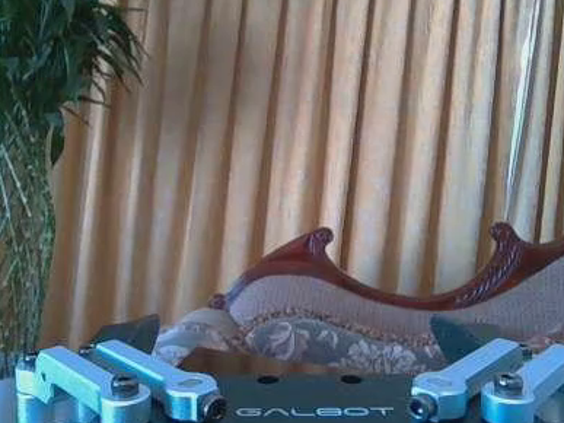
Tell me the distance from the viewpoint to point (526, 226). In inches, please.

Estimated at 89.3 inches.

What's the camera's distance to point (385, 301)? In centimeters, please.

About 180.3 centimeters from the camera.

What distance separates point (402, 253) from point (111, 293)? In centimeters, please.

It comes to 125.3 centimeters.

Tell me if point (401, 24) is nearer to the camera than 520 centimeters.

yes

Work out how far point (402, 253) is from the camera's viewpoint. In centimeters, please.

Its depth is about 235.4 centimeters.

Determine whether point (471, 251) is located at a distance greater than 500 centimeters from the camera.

no

